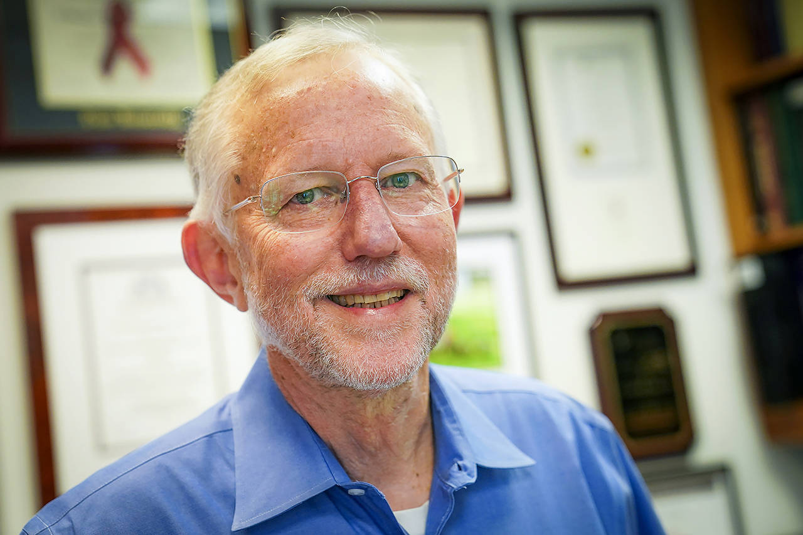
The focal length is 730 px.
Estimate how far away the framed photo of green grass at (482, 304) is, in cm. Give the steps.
Opposite edges: (482, 233), (482, 369)
Actual size ≈ 37.2 cm
Size in pixels = 369 − 233 = 136 px
Distance = focal length × actual size / size in pixels = 730 × 37.2 / 136 = 199.7 cm
